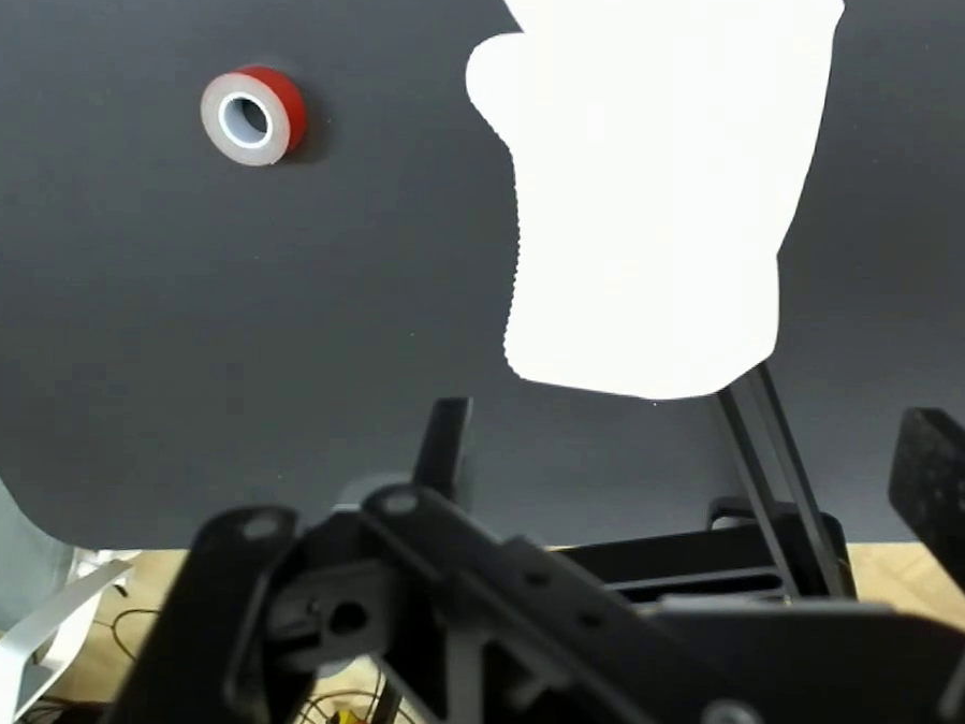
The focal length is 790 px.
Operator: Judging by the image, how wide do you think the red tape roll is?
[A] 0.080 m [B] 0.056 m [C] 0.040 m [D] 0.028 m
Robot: B
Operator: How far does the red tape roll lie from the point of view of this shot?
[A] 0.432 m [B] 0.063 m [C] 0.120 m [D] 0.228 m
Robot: A
